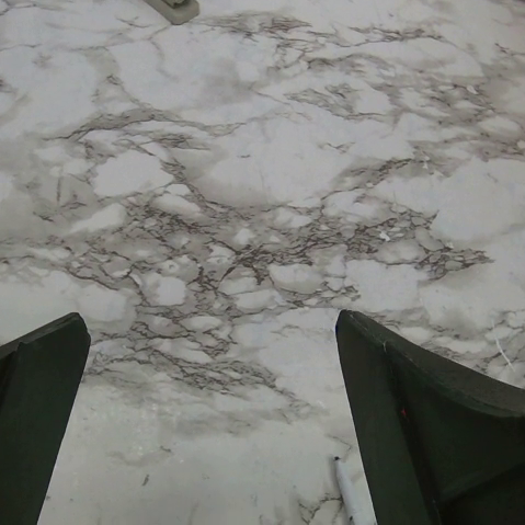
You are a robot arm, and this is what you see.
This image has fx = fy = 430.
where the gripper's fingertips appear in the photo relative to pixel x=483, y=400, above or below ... above
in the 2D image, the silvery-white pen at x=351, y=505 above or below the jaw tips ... below
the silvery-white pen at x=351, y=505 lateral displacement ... 7.9 centimeters to the right
